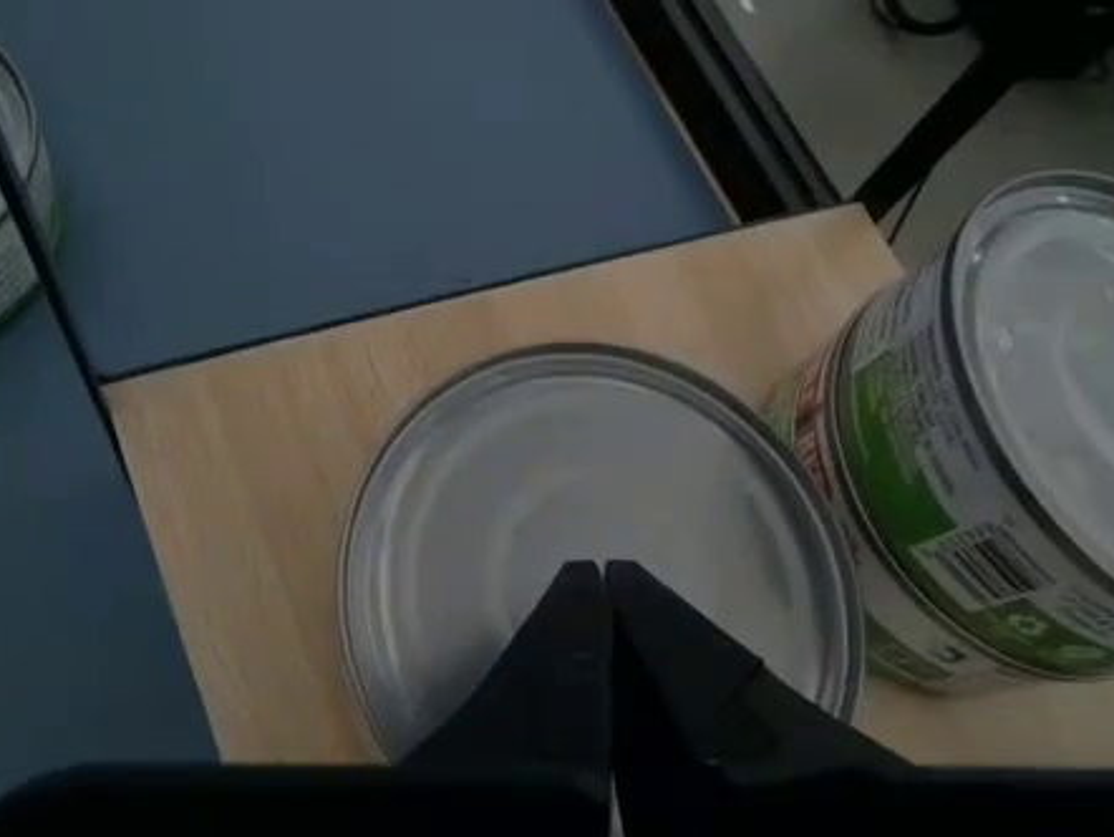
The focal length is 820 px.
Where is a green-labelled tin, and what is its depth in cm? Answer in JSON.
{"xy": [1074, 412], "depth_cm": 12.4}
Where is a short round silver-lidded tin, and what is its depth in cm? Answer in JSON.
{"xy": [580, 455], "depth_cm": 13.6}
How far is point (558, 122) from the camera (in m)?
0.269
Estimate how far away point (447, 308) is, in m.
0.177
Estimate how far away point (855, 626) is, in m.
0.137
